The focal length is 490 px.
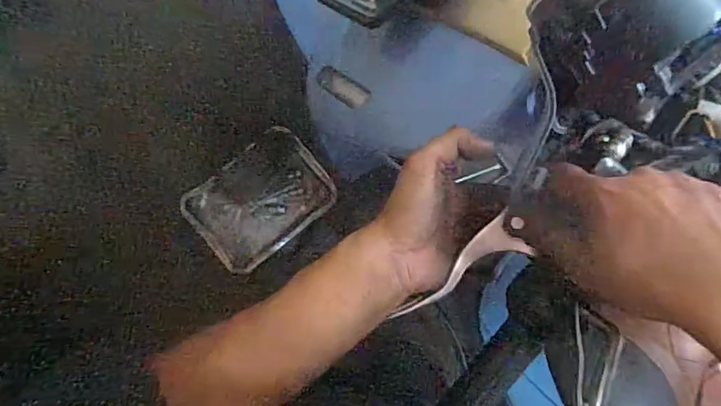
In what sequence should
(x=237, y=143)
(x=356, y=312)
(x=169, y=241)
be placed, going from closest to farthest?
(x=356, y=312), (x=169, y=241), (x=237, y=143)

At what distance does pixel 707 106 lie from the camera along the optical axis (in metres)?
0.38

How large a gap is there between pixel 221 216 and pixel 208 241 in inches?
2.81

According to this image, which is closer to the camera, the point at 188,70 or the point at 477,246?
the point at 477,246

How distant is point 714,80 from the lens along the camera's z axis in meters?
0.39

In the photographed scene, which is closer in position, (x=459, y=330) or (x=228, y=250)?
(x=459, y=330)

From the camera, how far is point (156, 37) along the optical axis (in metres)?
1.26

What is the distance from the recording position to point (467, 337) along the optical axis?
0.37m

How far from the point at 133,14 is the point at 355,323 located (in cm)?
121.9

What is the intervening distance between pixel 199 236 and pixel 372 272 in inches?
37.25

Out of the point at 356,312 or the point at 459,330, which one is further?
the point at 459,330

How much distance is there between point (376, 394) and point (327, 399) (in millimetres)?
35

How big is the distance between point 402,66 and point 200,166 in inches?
38.16

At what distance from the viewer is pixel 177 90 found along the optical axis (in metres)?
1.33

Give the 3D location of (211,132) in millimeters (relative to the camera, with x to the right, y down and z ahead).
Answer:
(-405, -192, 1324)

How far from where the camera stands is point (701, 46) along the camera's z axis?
336mm

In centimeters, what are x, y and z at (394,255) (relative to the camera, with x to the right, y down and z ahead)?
(2.3, 3.6, 33.6)

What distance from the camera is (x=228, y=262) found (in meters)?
1.20

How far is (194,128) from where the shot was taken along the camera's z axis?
1.33m

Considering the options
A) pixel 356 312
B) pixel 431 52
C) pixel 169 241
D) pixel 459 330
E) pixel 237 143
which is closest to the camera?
pixel 356 312

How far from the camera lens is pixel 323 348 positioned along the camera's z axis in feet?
1.08

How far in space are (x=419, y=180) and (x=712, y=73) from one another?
0.26m

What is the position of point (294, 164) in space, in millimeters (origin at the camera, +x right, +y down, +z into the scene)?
(-170, -98, 1250)
